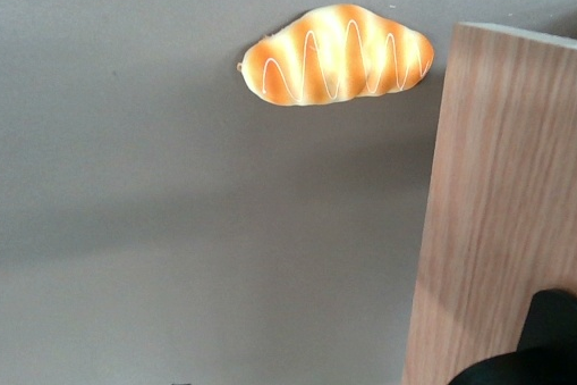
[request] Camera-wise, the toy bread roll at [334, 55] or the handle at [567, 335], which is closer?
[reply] the handle
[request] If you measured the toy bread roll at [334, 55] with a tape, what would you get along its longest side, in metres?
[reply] 0.134 m
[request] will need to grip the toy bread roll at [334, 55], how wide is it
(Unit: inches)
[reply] 2.4 in
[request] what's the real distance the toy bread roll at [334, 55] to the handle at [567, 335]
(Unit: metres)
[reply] 0.224 m
